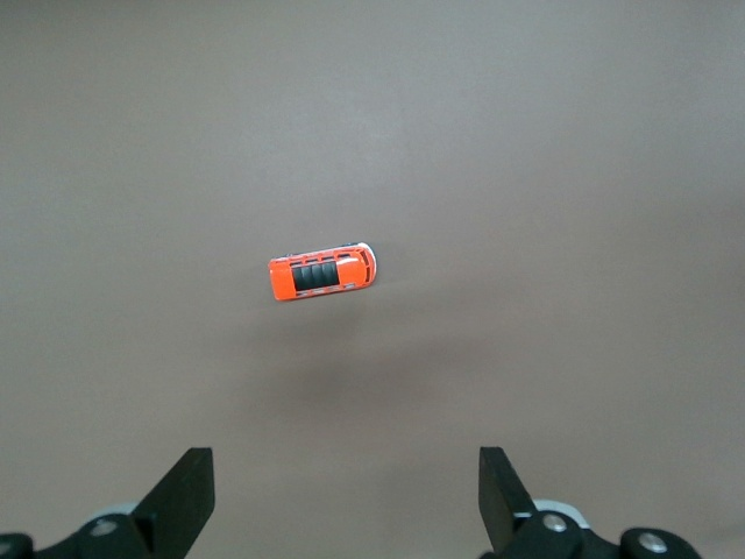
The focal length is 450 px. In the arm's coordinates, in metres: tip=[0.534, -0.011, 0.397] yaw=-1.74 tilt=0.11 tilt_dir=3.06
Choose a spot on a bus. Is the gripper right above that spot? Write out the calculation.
Bus: at (324, 274)
Going straight down, the gripper lands at: (363, 278)
Offset right in the image: about -0.044 m
Offset up in the image: about 0.007 m
Image right, in the arm's axes = (cos(yaw), sin(yaw)) = (cos(-1.74), sin(-1.74)) = (-0.168, -0.986)
Image up, in the arm's axes = (-sin(yaw), cos(yaw)) = (0.986, -0.168)
Move = offset right * image right + offset up * image up = -0.044 * (-0.168, -0.986) + 0.007 * (0.986, -0.168) = (0.014, 0.042) m
New position = tip + move = (0.534, -0.011) + (0.014, 0.042) = (0.548, 0.031) m
Distance to move = sqrt(0.014^2 + 0.042^2) = 0.044 m
Lined up (within 0.02 m)? 0.044 >= 0.02, so no
